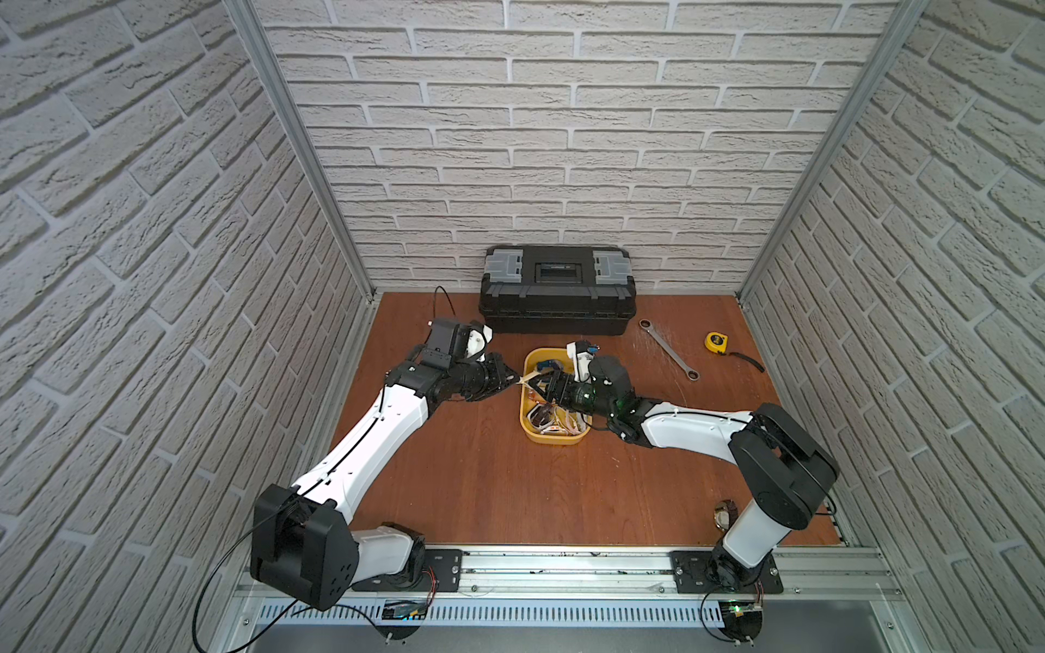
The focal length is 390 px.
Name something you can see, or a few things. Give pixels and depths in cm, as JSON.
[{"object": "yellow tape measure", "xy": [717, 342], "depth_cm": 108.8}, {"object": "black plastic toolbox", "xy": [541, 289], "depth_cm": 99.6}, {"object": "silver wrench", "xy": [645, 324], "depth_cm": 114.7}]
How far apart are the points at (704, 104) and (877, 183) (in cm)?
37.7
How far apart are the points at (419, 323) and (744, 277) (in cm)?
100.4
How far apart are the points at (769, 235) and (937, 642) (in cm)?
90.8
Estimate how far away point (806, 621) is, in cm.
72.3
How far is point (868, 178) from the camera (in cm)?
81.0
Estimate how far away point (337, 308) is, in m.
1.103
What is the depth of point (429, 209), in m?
1.047
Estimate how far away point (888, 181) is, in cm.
75.9
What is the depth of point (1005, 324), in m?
0.562
